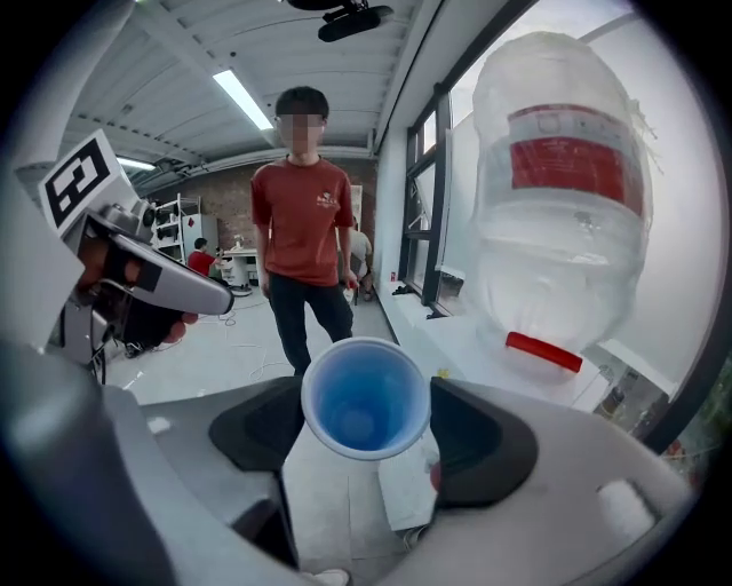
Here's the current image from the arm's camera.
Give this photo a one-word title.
Robotics
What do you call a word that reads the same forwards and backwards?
A palindrome
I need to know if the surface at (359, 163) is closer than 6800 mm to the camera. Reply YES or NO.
YES
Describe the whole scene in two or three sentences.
A gripper with dark fingers holds a cup in a bright indoor room with a white ceiling and a brick wall at the back. A person in a reddish top and dark trousers stands facing the camera, and other people are further back. On the right, a big clear plastic container with a red and white label is near the windows.
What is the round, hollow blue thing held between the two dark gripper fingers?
A blue cup
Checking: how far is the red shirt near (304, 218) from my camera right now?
around 668 mm
